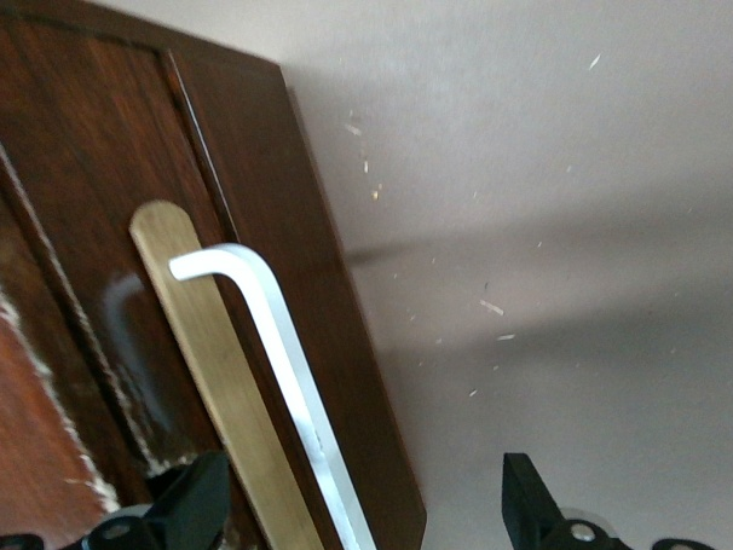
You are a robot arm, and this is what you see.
**Question:** To center the handle near (232, 260) on the gripper's axis, what sideways and vertical motion is required?
**Answer:** Left 0.04 m and up 0.07 m.

